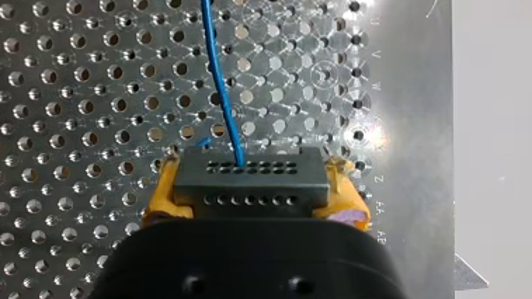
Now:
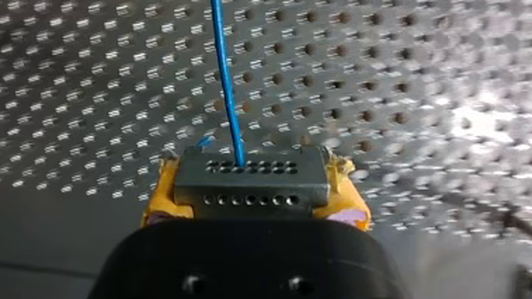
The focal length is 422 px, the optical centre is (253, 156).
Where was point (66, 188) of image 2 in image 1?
out of view
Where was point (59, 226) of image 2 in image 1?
out of view
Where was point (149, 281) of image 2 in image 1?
on the gripper
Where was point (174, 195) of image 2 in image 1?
on the gripper
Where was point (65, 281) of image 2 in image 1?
out of view
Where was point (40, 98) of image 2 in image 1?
out of view
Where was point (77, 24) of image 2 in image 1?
out of view
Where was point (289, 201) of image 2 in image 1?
moved
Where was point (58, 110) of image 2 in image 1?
out of view
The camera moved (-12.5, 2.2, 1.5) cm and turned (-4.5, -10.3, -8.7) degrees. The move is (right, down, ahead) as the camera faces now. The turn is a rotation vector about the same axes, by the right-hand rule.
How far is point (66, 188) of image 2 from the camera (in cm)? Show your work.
Same point in image 1: out of view, so can't triangulate
Estimated depth ≈ 32.5 cm
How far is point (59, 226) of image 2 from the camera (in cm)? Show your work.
Same point in image 1: out of view, so can't triangulate
Estimated depth ≈ 33.0 cm
